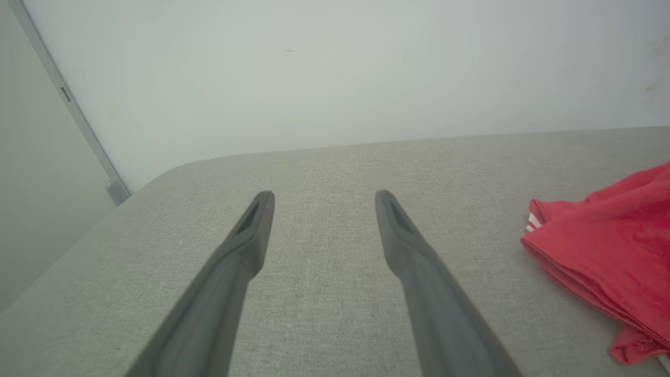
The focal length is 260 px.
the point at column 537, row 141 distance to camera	0.40 m
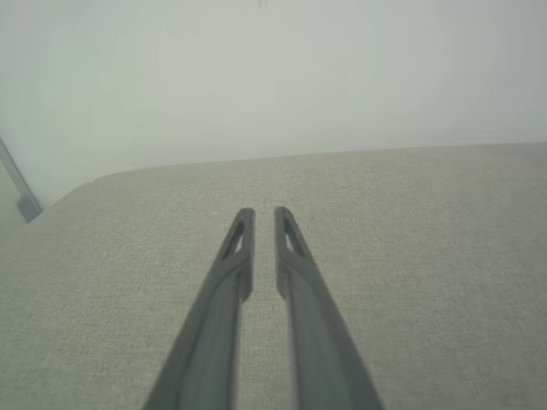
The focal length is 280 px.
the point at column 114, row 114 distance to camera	0.66 m
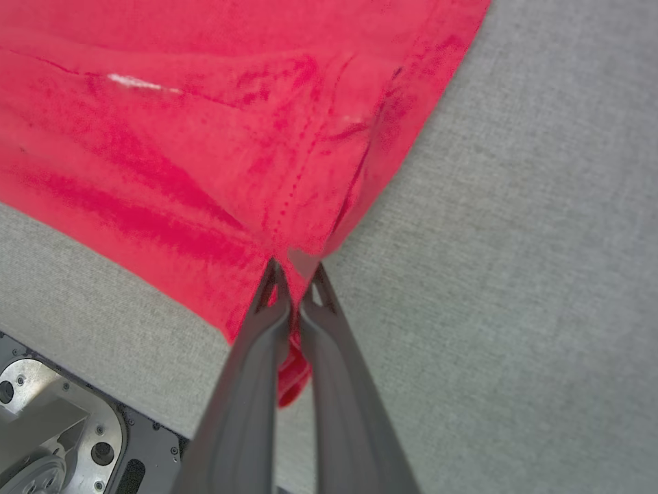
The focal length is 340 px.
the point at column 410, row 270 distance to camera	0.13 m
